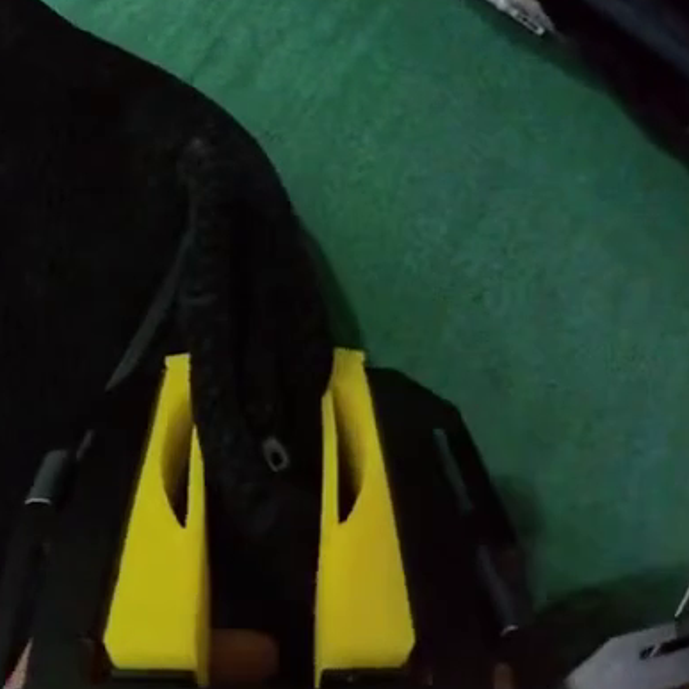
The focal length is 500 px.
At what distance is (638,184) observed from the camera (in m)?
0.252

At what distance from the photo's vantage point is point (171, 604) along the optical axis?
6.3 centimetres

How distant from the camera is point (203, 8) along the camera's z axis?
210 mm

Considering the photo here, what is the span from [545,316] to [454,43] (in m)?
0.146

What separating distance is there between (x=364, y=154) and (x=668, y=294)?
183 millimetres

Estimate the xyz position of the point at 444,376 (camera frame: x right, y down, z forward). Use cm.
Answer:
(4.5, 1.4, 22.2)

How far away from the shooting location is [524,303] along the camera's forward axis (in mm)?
232

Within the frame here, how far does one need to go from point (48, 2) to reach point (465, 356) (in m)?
0.275

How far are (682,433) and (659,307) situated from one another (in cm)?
7.1

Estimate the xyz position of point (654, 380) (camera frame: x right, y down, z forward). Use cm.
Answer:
(16.8, 1.8, 24.5)

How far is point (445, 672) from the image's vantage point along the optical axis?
0.060 m

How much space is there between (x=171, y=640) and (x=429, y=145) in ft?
0.741

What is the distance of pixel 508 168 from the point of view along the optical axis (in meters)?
0.236

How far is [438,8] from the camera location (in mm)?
235

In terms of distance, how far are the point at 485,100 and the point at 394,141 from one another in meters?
0.058

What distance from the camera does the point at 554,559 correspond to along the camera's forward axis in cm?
22.9

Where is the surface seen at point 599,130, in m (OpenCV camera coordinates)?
(0.144, -0.117, 0.249)

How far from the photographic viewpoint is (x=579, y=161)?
0.803 feet
